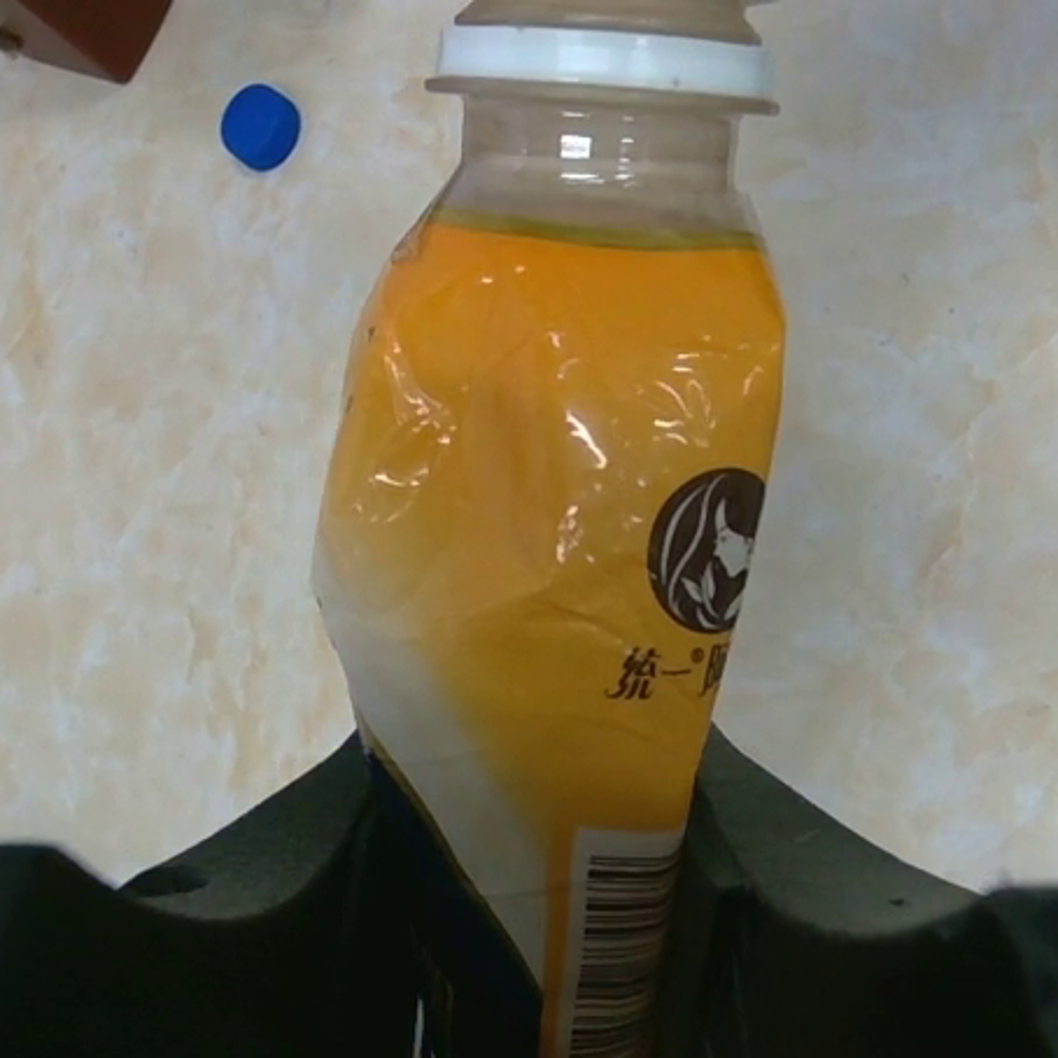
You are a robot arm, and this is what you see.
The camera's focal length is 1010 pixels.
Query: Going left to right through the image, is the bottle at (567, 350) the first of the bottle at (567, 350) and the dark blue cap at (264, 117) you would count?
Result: No
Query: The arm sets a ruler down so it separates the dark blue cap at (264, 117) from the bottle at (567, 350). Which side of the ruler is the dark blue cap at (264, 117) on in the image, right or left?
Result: Left
